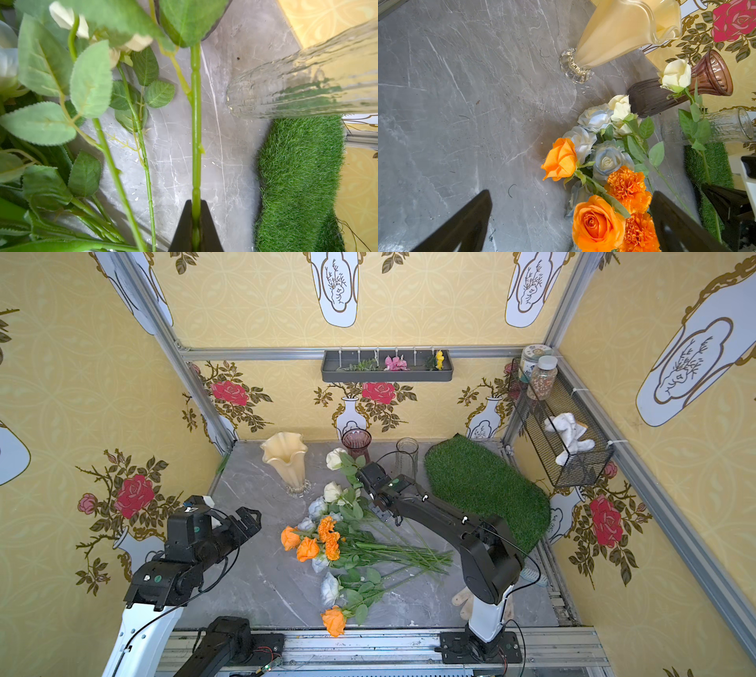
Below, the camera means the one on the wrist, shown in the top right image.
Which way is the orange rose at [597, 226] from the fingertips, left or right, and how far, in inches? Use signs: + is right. 1.6
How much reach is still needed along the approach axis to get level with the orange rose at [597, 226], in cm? 6.9
